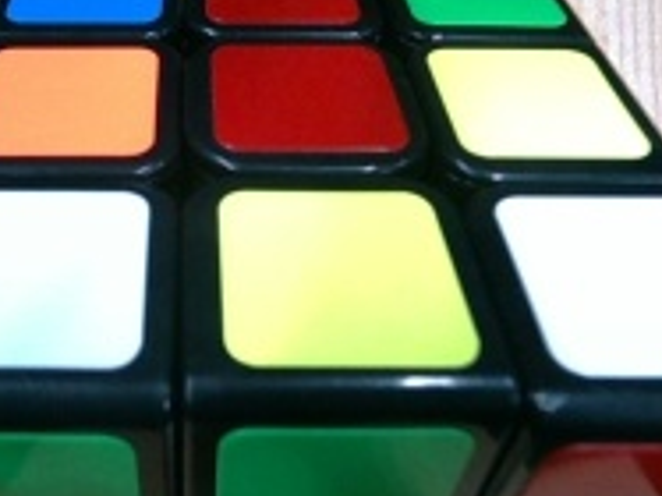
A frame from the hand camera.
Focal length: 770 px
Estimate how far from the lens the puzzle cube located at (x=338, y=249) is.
approx. 5.6 centimetres
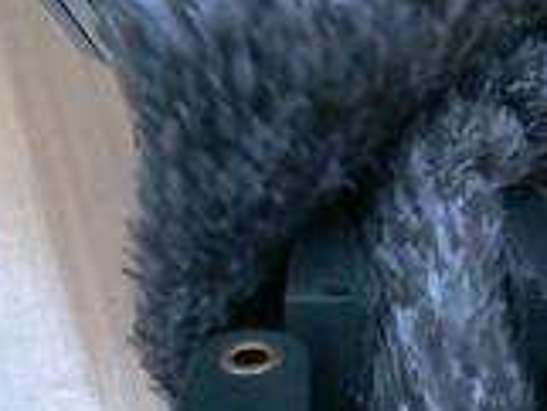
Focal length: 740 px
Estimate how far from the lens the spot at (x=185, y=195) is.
approx. 8.3 centimetres
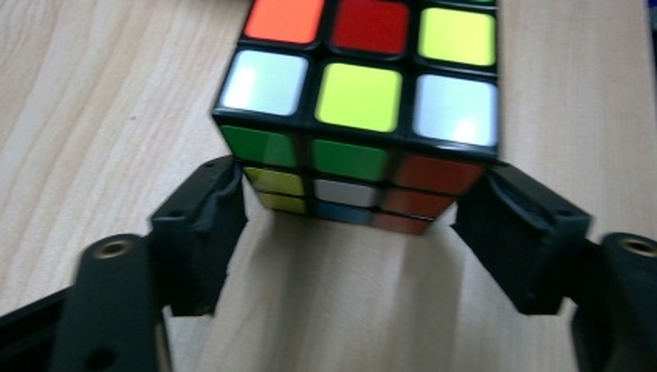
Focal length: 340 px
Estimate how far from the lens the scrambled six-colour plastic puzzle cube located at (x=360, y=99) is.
approx. 6.6 centimetres
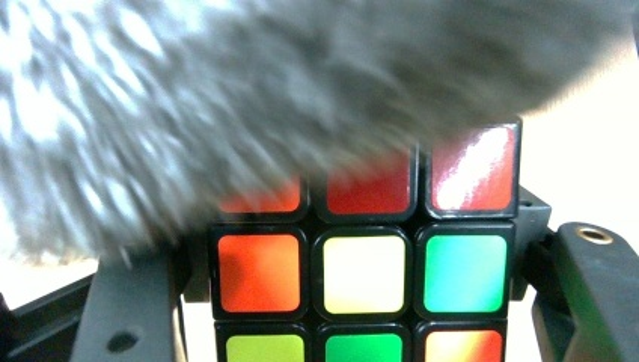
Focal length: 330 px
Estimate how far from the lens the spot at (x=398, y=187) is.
approx. 6.8 centimetres
